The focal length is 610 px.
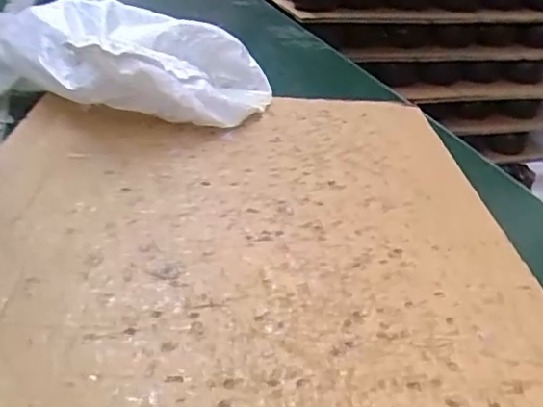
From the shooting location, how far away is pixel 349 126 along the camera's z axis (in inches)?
21.95

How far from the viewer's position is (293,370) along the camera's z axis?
0.29m

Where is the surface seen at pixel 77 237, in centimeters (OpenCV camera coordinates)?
(-12.0, 2.1, 37.7)

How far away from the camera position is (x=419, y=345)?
30.7 centimetres

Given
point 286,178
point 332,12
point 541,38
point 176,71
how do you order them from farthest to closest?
point 541,38
point 332,12
point 176,71
point 286,178

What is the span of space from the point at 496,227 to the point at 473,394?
6.46 inches

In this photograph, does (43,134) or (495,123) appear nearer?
(43,134)

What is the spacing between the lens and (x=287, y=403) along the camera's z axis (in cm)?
27.0

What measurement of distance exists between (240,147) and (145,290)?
0.20 m

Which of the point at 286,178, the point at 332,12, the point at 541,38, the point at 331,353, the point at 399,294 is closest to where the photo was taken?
the point at 331,353

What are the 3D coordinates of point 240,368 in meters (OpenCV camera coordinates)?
(-0.015, 0.078, 0.288)

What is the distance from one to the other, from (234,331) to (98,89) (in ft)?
0.95

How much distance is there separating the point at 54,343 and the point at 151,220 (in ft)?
0.41

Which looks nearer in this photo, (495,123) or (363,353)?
(363,353)

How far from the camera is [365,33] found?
150.6 cm

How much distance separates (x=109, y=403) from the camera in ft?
0.86

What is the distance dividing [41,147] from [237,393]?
0.29m

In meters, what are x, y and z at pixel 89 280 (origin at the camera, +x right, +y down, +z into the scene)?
(-0.101, 0.043, 0.338)

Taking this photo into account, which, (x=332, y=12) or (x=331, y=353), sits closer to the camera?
(x=331, y=353)

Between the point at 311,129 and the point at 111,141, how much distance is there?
6.89 inches

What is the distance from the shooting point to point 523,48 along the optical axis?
1.66 m

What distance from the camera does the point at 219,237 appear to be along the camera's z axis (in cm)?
38.5

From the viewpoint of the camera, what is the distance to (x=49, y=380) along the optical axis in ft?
0.89
